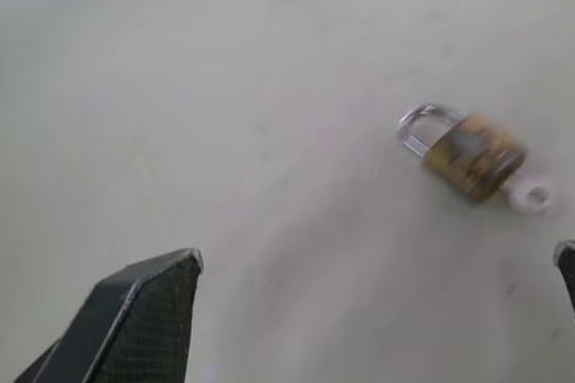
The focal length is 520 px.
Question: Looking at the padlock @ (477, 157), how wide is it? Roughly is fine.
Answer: approx. 2 cm

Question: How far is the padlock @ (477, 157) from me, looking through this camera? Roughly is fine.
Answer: approx. 13 cm

